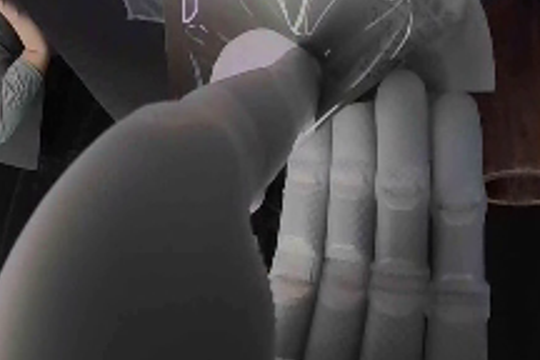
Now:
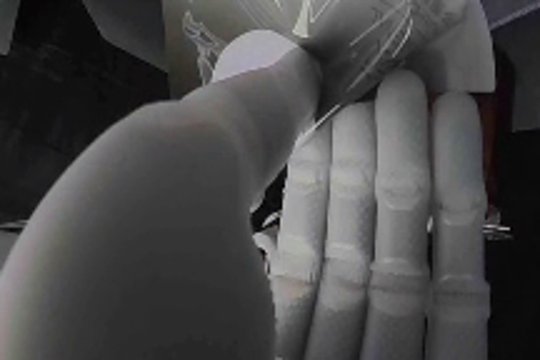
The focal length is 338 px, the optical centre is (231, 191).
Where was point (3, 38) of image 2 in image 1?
[30, 154]
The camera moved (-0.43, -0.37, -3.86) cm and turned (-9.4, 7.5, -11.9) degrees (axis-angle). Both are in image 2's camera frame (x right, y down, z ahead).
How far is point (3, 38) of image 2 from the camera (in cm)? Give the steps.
Match in image 1: (30, 154)
Lens distortion: too large to triangulate
Depth by eye ≈ 117.0 cm
